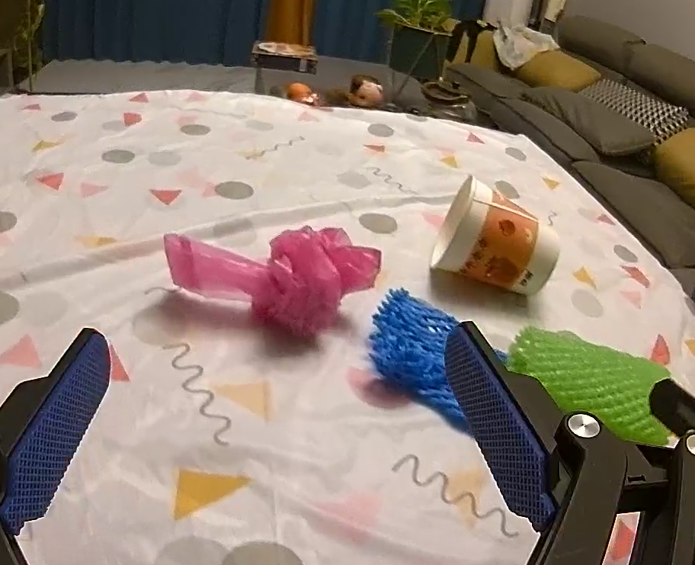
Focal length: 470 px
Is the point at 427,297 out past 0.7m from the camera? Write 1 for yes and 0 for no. 0
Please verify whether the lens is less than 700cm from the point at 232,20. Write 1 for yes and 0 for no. 1
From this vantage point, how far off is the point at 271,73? 154.0cm
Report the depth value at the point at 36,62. 180.7cm
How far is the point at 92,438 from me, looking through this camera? 17.9cm
